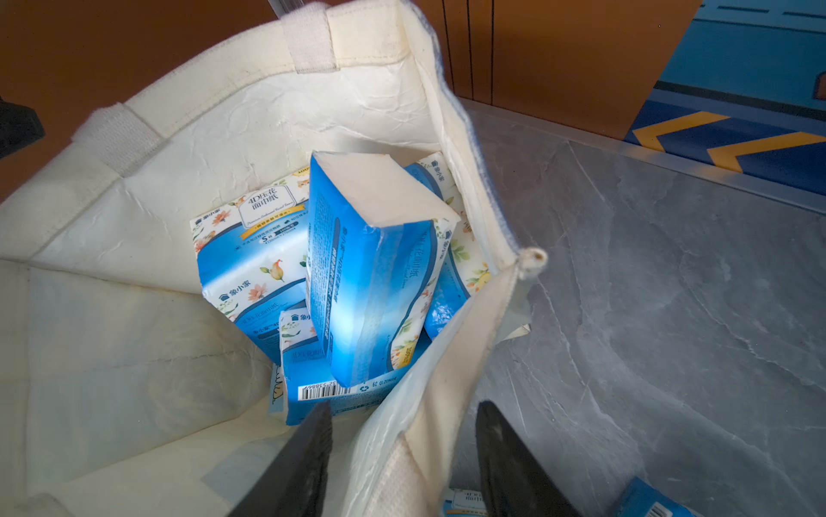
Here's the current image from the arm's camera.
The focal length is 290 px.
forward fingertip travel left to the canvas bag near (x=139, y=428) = 77 millimetres
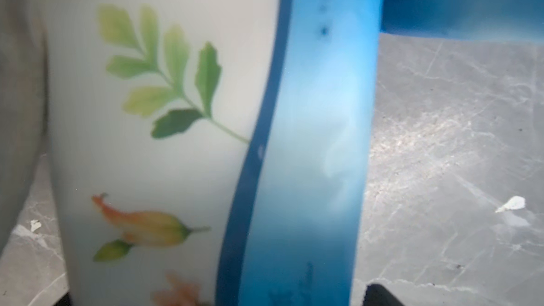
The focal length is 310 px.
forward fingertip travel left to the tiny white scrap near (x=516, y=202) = 56 millimetres
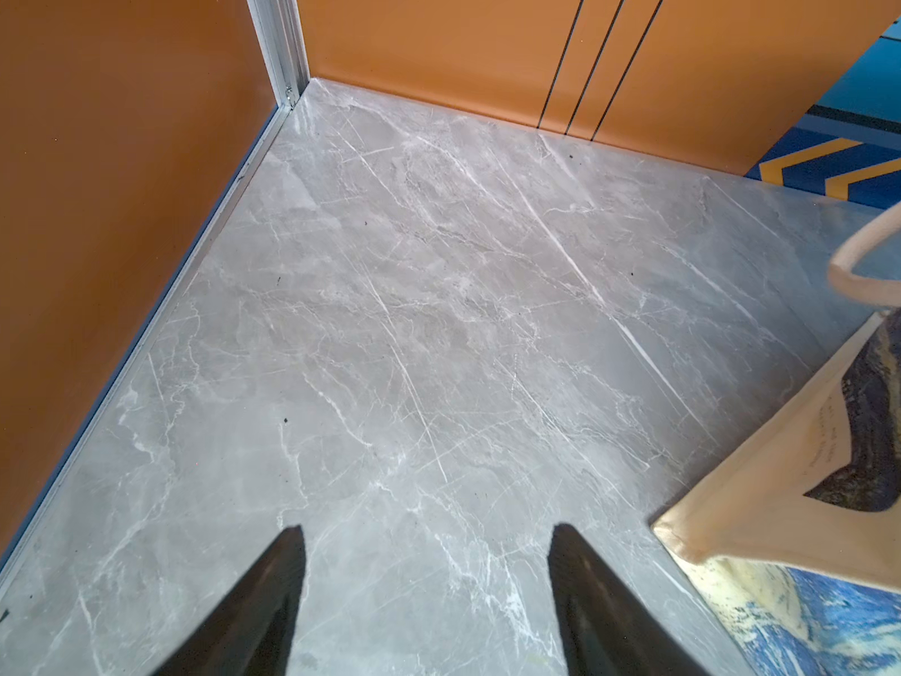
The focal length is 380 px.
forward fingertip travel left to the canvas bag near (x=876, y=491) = 82 millimetres
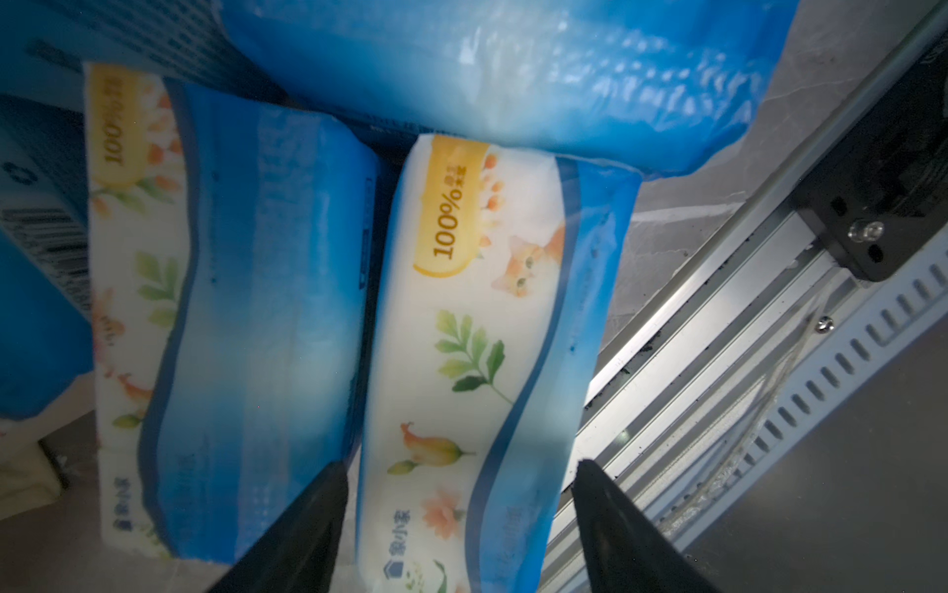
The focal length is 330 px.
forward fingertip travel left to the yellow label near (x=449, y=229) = 21 millimetres
